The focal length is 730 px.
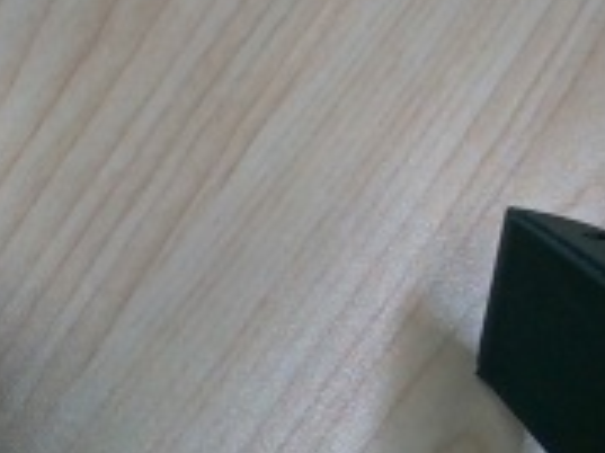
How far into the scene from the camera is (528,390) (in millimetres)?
92

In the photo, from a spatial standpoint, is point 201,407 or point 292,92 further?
point 292,92

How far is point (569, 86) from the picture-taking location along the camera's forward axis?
13.5cm

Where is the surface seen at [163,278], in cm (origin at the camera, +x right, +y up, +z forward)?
(-2.0, -0.8, 10.4)

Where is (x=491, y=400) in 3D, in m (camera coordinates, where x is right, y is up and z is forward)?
(0.025, -0.024, 0.106)

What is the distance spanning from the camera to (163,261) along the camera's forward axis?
105 mm

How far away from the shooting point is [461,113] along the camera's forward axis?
128mm

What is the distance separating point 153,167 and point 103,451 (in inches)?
1.73

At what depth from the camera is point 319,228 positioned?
113mm

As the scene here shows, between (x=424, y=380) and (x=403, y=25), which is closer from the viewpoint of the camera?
(x=424, y=380)

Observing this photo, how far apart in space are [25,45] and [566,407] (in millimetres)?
96

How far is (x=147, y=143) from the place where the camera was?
11.4 centimetres

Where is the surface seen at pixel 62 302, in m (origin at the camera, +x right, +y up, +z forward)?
(-0.034, -0.011, 0.099)

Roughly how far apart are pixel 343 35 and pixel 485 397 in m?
0.064

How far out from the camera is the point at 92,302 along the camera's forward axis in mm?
100

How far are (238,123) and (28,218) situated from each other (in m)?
0.037

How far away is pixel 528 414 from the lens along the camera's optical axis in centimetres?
9.7

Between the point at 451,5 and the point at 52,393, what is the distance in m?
0.097

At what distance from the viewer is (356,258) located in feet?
0.367

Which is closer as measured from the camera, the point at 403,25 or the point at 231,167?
the point at 231,167

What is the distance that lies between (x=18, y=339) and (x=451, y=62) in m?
0.085
